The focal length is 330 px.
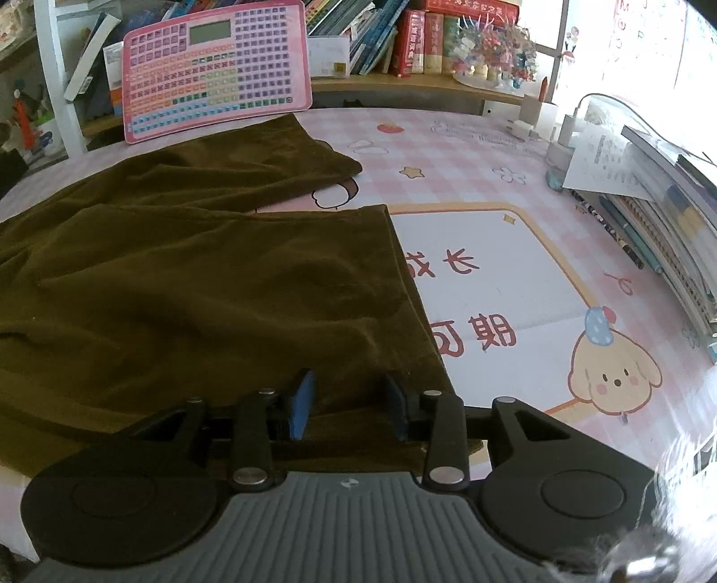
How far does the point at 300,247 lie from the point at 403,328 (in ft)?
0.31

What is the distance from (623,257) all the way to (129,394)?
42.9 cm

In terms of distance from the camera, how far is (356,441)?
0.14 m

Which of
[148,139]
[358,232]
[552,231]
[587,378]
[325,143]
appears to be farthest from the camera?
[148,139]

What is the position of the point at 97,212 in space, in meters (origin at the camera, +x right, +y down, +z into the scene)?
(-0.216, -0.075, 0.225)

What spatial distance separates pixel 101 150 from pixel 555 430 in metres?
0.68

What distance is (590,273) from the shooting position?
0.24 m

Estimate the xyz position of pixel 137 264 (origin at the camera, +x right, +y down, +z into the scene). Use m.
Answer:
(-0.148, -0.024, 0.204)

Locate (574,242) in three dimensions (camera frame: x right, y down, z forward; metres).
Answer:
(0.218, -0.054, 0.264)

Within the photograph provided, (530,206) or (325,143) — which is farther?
(325,143)

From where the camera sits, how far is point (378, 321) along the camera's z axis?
0.19m

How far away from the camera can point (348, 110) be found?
0.48 metres

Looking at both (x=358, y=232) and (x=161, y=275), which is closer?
(x=161, y=275)

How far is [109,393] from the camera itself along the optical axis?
15.2 cm

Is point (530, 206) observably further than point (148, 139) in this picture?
No

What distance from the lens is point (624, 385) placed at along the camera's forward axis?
0.538 ft

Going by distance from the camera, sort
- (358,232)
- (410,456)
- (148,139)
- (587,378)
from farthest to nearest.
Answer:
(148,139) → (358,232) → (587,378) → (410,456)

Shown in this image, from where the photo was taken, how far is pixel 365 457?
0.433 feet

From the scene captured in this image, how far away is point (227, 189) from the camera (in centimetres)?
28.4

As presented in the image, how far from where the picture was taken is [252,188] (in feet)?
0.94

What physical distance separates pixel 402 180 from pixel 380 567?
0.32 metres

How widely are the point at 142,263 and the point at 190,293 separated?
2.17 inches

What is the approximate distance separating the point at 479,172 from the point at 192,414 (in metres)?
0.37
